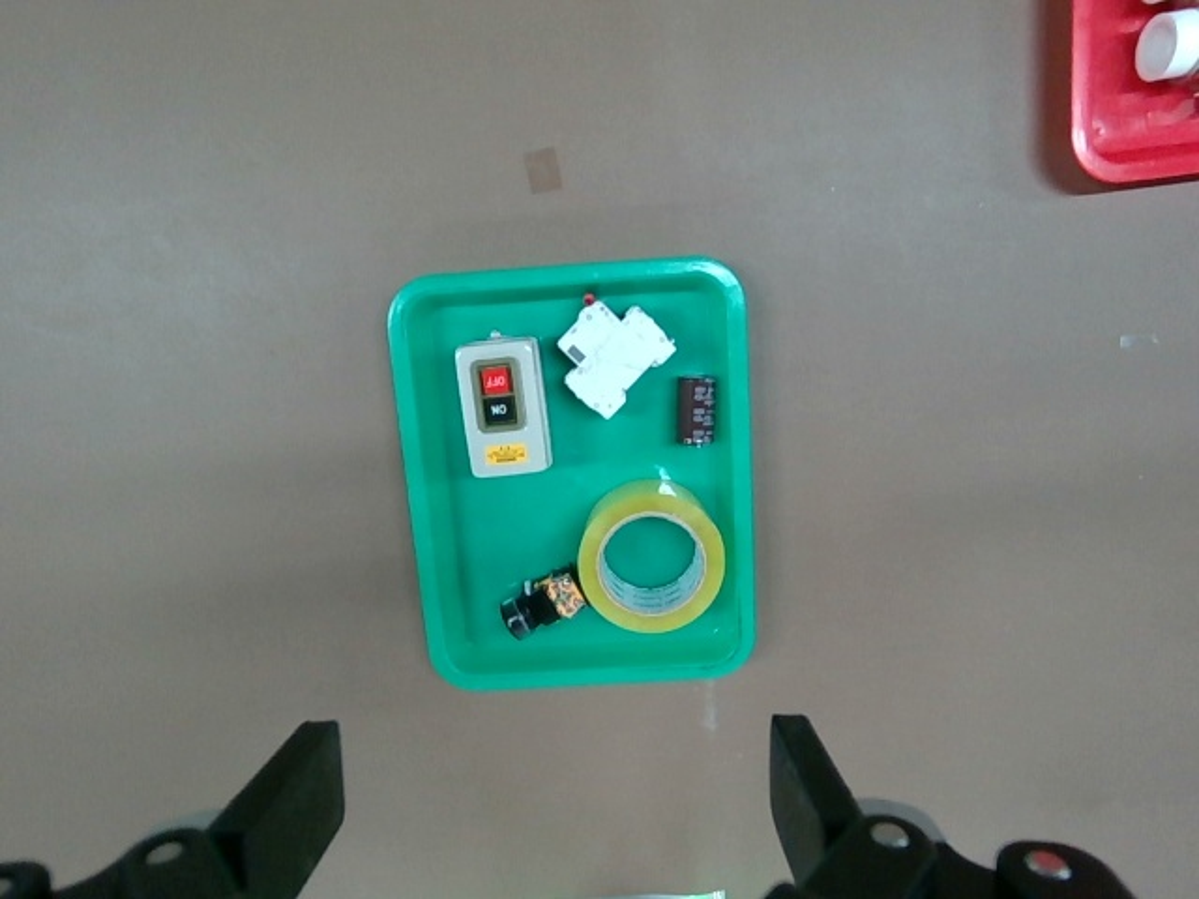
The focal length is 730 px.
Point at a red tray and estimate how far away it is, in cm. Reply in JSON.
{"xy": [1134, 130], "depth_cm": 51.2}
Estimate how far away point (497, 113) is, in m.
0.522
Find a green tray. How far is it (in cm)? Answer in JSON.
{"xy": [484, 532], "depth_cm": 59.3}
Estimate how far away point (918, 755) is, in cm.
63.1
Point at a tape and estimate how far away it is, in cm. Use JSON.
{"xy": [647, 609], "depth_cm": 56.3}
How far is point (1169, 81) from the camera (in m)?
0.505
